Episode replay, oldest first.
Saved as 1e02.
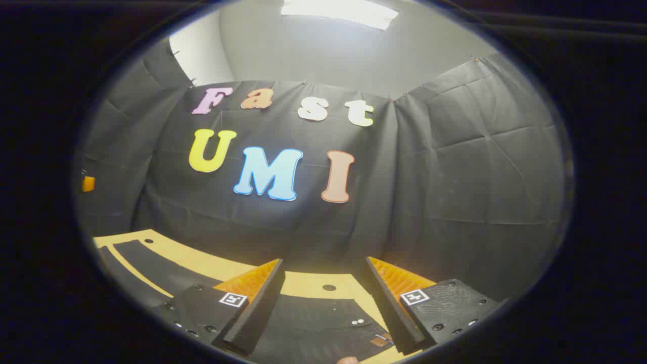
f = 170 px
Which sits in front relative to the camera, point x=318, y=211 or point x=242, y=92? point x=318, y=211
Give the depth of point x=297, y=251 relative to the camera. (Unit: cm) ~83.3 cm
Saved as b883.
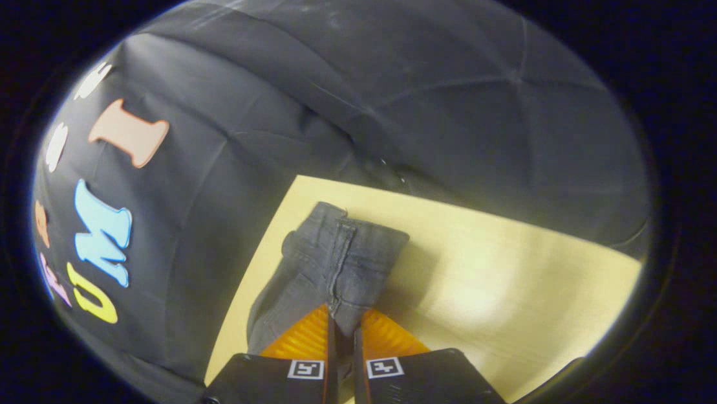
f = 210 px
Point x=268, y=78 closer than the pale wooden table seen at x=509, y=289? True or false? false
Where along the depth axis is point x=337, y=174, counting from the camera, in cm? ~78.7 cm
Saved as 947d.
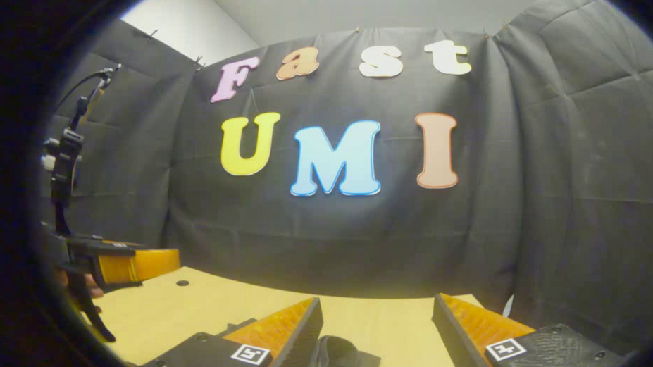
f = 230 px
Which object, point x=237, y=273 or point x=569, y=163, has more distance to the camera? point x=237, y=273
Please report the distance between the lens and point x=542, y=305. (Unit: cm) ~38.6 cm
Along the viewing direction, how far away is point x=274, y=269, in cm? ~90.3 cm
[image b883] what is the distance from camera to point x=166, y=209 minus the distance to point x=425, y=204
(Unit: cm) ~19.0 cm
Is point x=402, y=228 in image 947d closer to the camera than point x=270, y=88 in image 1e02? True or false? true
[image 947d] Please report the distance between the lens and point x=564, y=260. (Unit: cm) ~36.6 cm
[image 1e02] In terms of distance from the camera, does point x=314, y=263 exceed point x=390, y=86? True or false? false
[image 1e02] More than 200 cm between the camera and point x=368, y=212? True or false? false
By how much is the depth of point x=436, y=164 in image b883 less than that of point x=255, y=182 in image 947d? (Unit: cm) 44.3 cm
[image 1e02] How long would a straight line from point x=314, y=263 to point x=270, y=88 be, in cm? ~150.9 cm
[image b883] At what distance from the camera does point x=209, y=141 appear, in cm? ~49.6 cm
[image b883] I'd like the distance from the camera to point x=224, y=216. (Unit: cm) ~56.1 cm
